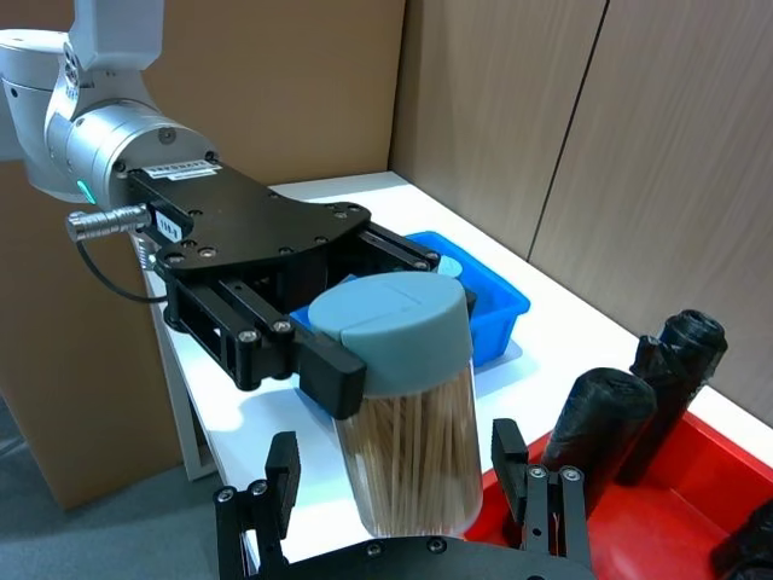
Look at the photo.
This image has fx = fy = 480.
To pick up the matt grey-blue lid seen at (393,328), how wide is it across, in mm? About 39 millimeters, judging by the image.
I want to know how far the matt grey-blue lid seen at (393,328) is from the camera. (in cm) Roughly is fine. I'd say 13 centimeters.
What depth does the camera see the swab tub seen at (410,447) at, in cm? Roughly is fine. It's about 14 centimeters away.
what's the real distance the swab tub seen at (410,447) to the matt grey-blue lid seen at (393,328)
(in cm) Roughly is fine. It's about 4 centimeters.
